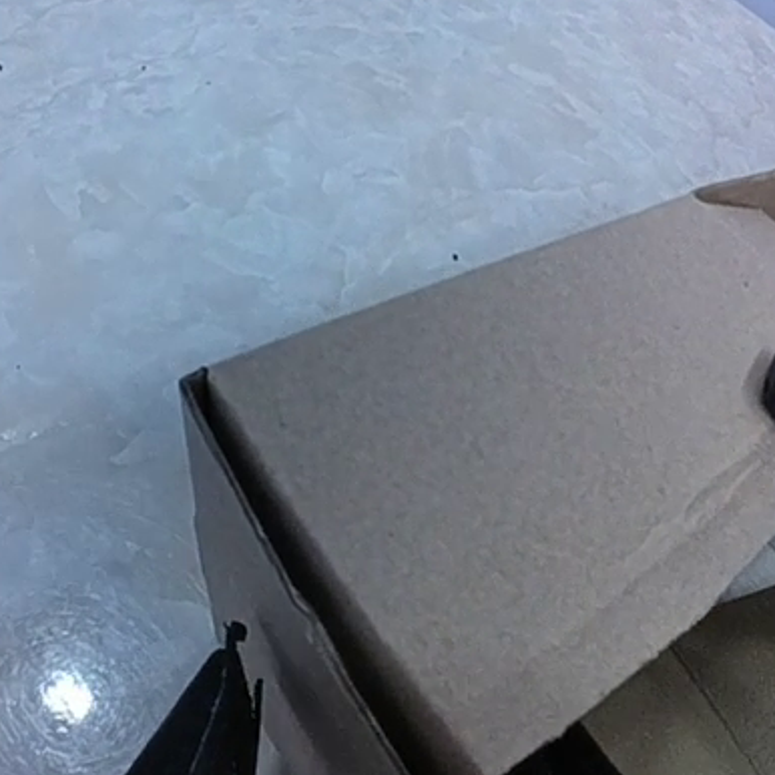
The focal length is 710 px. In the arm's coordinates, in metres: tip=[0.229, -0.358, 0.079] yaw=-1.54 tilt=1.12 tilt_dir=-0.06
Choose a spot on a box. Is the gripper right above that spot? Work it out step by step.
Box: at (482, 488)
Spot straight below the gripper: (366, 675)
Error right in the image ≈ 0.007 m
Error up in the image ≈ 0.016 m
Image right, in the arm's axes = (cos(yaw), sin(yaw)) = (cos(-1.54), sin(-1.54)) = (0.031, -1.000)
Image up, in the arm's axes = (-sin(yaw), cos(yaw)) = (1.000, 0.031)
Move = error right × image right + error up × image up = 0.007 × (0.031, -1.000) + 0.016 × (1.000, 0.031) = (0.016, -0.007) m
Target = tip + move = (0.229, -0.358) + (0.016, -0.007) = (0.245, -0.365) m
Distance to move = √(0.016² + (-0.007)²) = 0.017 m
Lined up (within 0.02 m)? 0.017 < 0.02, so yes
